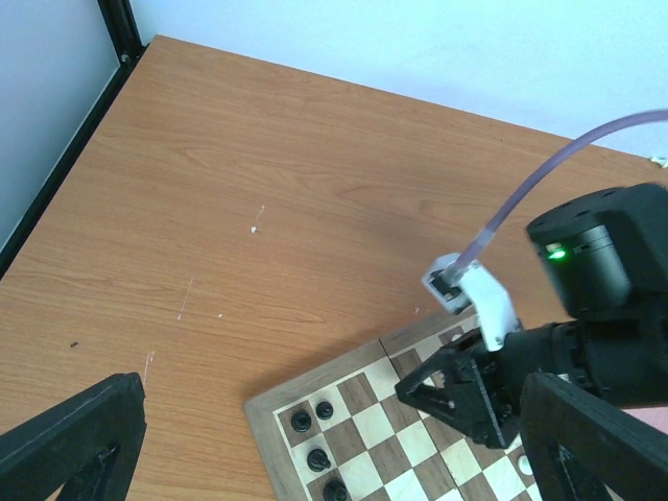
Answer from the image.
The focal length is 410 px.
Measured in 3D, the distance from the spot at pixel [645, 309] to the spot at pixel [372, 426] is 0.239 m.
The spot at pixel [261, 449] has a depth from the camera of 0.343 m.
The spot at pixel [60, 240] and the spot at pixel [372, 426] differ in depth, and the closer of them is the spot at pixel [372, 426].
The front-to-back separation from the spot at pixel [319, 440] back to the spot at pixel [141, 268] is 0.071 m.
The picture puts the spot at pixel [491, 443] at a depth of 0.256 m.
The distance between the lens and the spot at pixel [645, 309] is 0.206 m.
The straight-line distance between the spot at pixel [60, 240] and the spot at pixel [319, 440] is 0.334 m.
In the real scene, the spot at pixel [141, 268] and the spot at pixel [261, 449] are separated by 0.220 m, point to point.
